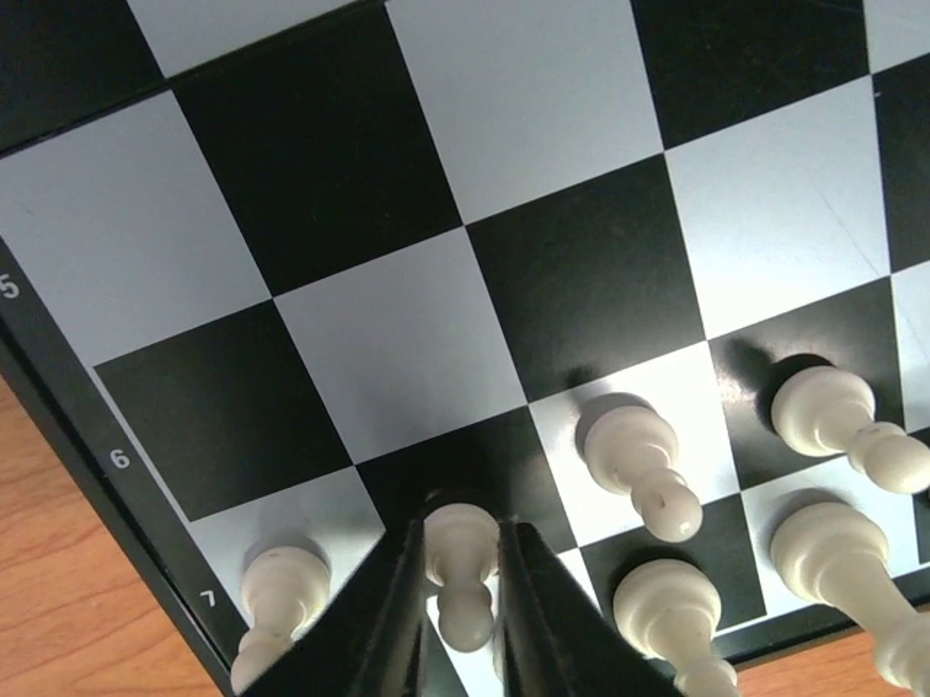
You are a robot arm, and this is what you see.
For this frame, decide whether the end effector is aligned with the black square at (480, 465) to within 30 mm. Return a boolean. True
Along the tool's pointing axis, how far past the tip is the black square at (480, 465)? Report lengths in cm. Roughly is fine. That'd be 1 cm.
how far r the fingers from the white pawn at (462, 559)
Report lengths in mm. About 5 mm straight-line.
